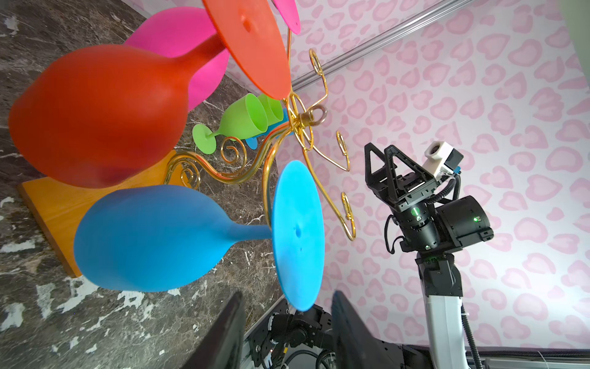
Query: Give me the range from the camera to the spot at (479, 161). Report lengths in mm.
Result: It's about 655 millimeters away.
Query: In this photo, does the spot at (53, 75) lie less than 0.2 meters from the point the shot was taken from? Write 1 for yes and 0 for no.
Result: 1
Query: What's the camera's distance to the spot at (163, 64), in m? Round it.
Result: I'd estimate 0.12 meters.
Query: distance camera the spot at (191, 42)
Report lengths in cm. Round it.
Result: Its depth is about 19 centimeters.
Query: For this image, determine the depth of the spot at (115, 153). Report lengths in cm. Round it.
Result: Estimated at 13 centimeters.
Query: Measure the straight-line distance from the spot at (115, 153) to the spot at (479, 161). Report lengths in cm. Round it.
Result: Estimated: 89 centimeters.
